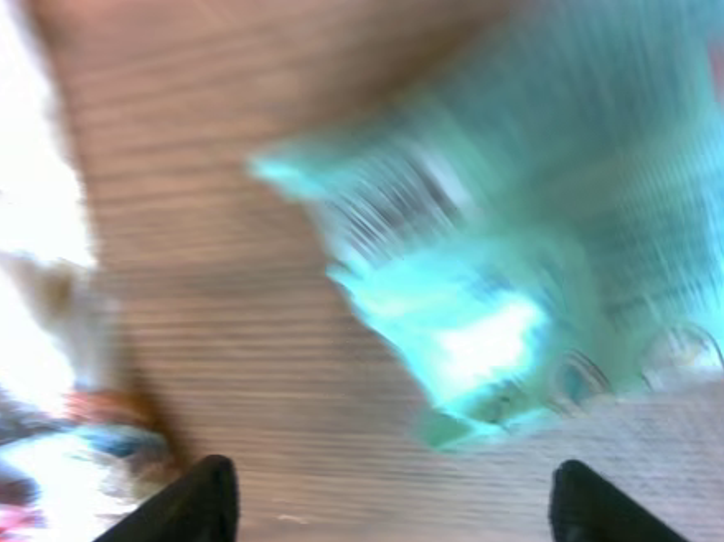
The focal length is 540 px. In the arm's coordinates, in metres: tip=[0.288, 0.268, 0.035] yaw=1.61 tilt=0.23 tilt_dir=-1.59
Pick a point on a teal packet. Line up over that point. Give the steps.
Teal packet: at (596, 218)
Going straight down, the gripper lands at: (438, 365)
Gap right in the image ~ 0.032 m
Gap up in the image ~ 0.040 m
Image right, in the arm's axes = (cos(yaw), sin(yaw)) = (cos(1.61), sin(1.61)) = (-0.039, 0.999)
Image up, in the arm's axes = (-sin(yaw), cos(yaw)) = (-0.999, -0.039)
Move = gap right * image right + gap up * image up = 0.032 * (-0.039, 0.999) + 0.040 * (-0.999, -0.039) = (-0.041, 0.030) m
Target = tip + move = (0.288, 0.268) + (-0.041, 0.030) = (0.247, 0.298) m
Length of the move = sqrt((-0.041)**2 + 0.030**2) = 0.051 m
Lined up before moving (within 0.02 m)? 0.051 >= 0.02, so no
